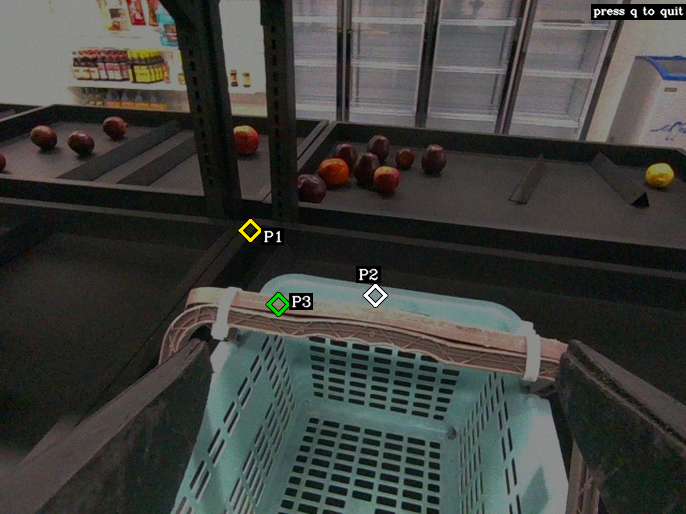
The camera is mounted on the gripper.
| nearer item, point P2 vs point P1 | point P2 |
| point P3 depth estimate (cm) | 29.9 |
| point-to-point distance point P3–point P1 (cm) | 59.6 |
